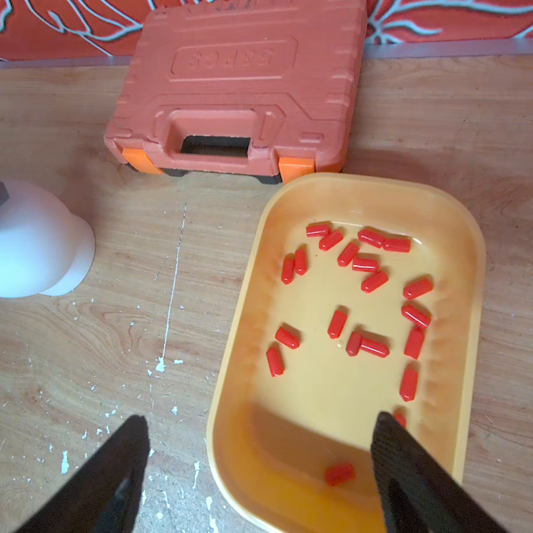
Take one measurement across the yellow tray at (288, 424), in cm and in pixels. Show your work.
True span ≈ 17.1 cm
Edges: (227, 343), (473, 370)
Apparent span = √((473 − 227)² + (370 − 343)²) = 247 px
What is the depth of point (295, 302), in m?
0.295
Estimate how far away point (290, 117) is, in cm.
28.7
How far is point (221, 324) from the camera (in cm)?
31.3
